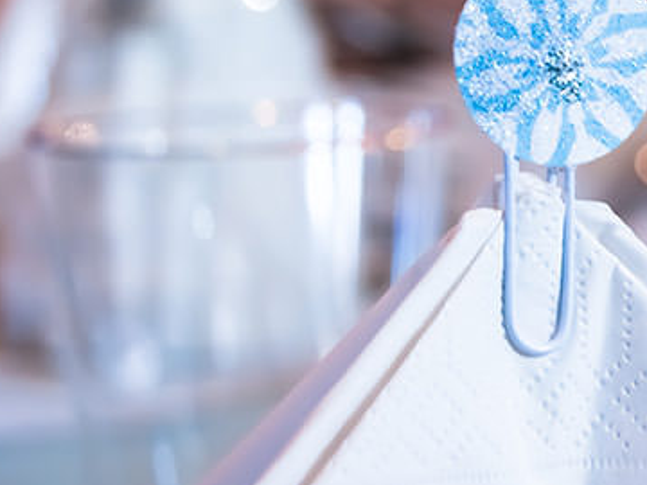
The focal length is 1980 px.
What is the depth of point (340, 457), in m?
0.238
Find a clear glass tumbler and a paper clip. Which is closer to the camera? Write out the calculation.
Clear glass tumbler: at (218, 272), depth ≈ 43.6 cm
Paper clip: at (554, 83), depth ≈ 25.7 cm
Compare the depths: 25.7 < 43.6
Closer: paper clip
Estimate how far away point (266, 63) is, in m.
0.490
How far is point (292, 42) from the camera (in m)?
0.500
